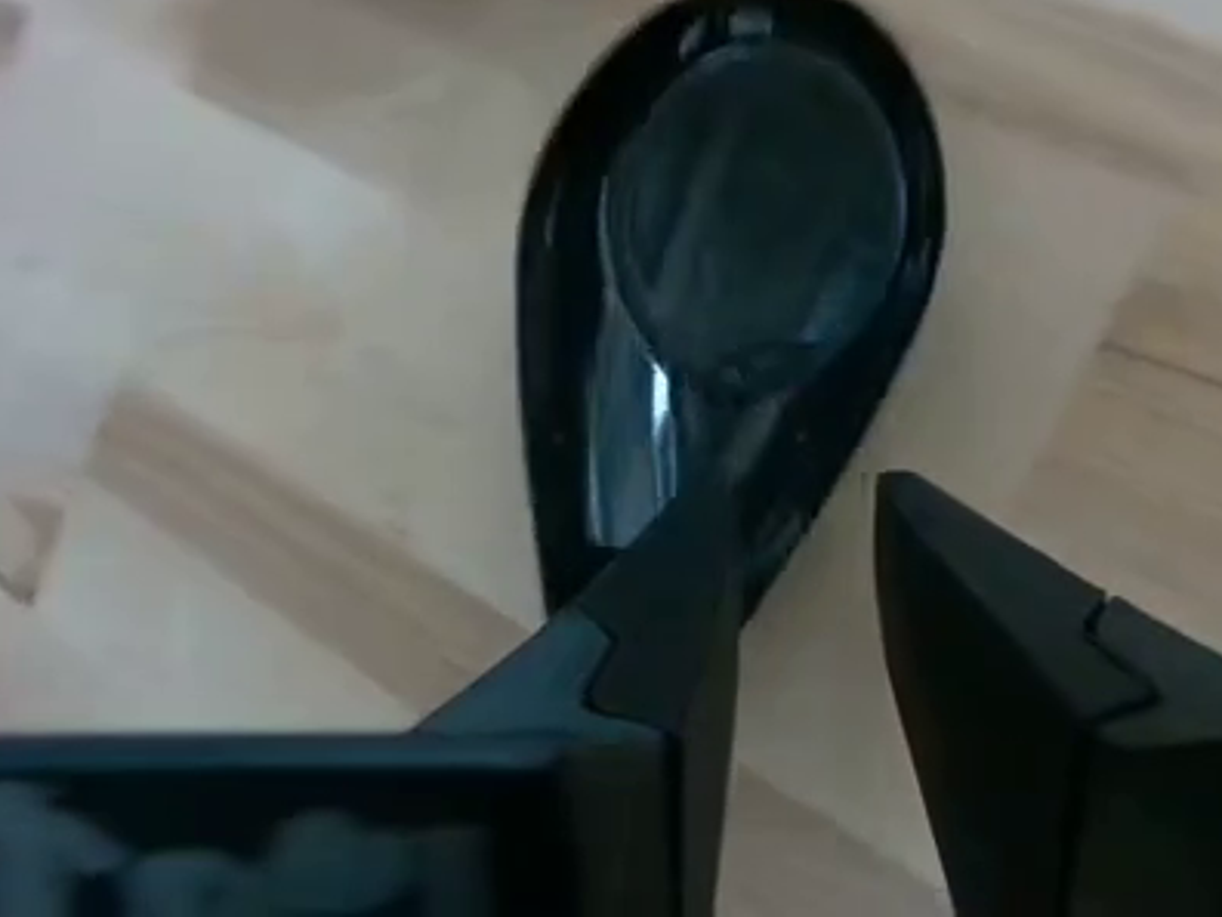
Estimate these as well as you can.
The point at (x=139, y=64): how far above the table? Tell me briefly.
Relative to the table, the height of the point at (x=139, y=64) is 0.0 cm.
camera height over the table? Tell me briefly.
The lens's height over the table is 11.8 cm.
